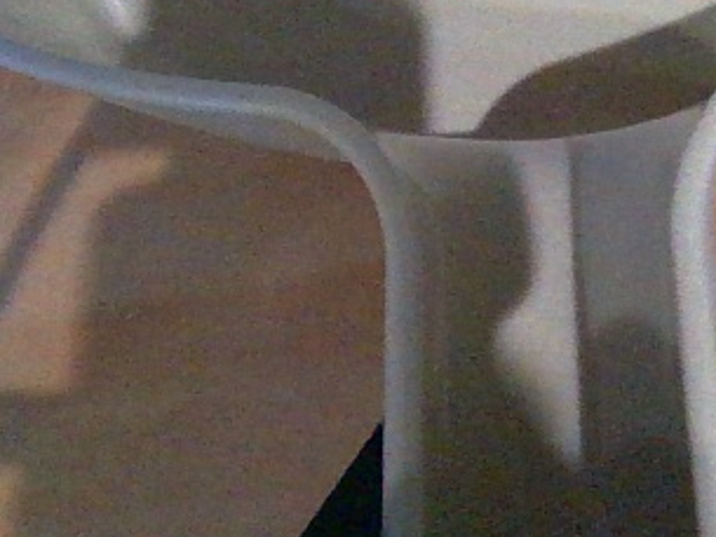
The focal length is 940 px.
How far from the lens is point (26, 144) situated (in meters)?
0.24

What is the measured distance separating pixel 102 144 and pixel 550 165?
0.17 m

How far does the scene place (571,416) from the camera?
0.282ft

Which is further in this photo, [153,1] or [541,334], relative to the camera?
[153,1]

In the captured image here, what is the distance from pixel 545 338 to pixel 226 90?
39 mm

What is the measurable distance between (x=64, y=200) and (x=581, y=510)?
0.601ft

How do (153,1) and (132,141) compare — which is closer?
(153,1)

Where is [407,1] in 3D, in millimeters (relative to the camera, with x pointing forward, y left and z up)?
(166, -9, 48)

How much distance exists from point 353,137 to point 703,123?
30 millimetres

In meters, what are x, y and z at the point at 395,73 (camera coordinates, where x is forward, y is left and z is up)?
(0.163, -0.007, 0.034)

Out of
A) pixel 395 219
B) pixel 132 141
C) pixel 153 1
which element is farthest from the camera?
pixel 132 141

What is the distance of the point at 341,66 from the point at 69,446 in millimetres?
109

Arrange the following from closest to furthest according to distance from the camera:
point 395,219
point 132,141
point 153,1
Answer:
point 395,219
point 153,1
point 132,141

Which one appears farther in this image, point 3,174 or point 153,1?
point 3,174

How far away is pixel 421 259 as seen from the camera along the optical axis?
81 millimetres

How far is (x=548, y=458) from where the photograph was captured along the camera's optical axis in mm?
85

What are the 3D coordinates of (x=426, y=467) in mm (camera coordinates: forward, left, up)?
(78, -6, -16)

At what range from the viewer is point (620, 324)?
0.275 ft

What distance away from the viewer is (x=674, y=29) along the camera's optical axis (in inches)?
5.94

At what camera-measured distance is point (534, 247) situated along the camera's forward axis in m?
0.09

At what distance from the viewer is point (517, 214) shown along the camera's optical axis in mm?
93

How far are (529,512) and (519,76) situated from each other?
9.2cm

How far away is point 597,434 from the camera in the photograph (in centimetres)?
8.4
